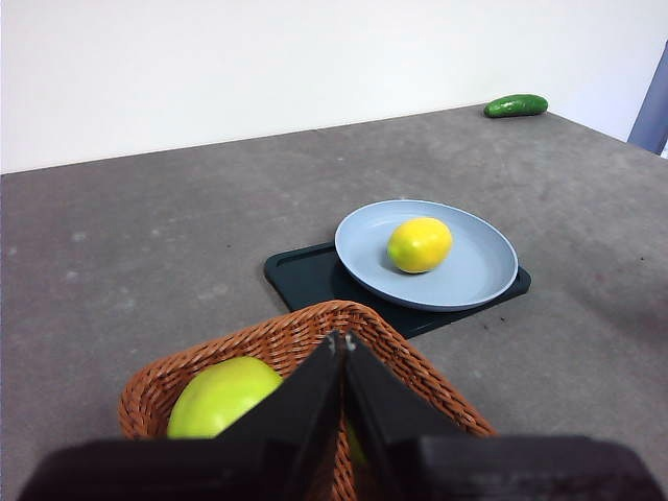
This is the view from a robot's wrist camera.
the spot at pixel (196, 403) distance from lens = 28.1 centimetres
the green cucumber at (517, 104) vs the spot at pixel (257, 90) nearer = the spot at pixel (257, 90)
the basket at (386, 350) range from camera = 36.5 centimetres
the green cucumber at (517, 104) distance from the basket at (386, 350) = 81.4 centimetres
